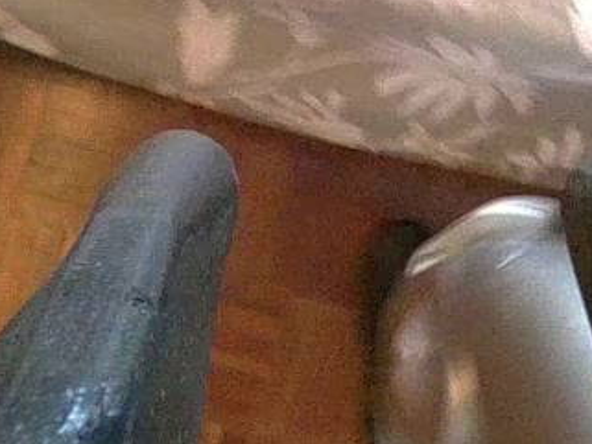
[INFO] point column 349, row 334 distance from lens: 68.6cm
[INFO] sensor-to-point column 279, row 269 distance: 68.9cm
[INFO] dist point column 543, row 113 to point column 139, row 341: 29.9cm
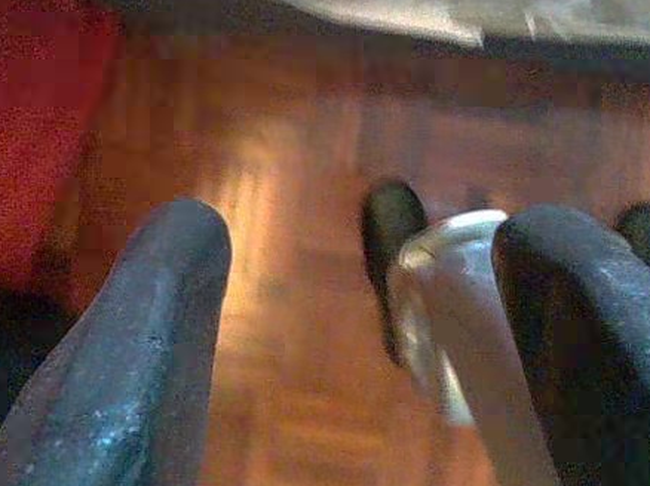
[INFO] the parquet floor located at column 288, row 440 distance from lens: 67.7cm
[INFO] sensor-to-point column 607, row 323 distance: 6.8cm
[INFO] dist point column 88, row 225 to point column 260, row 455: 32.0cm
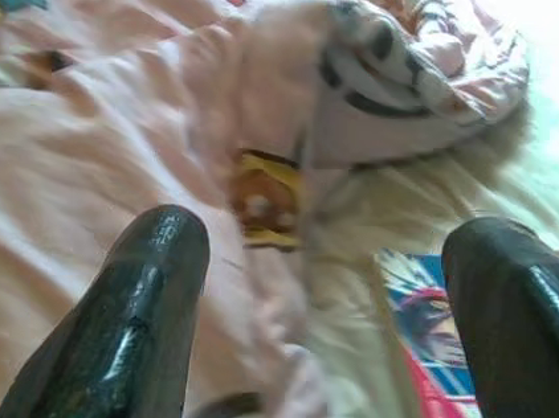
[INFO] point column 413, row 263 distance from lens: 33.4cm
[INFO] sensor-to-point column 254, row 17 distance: 31.6cm
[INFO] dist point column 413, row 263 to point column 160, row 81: 18.9cm
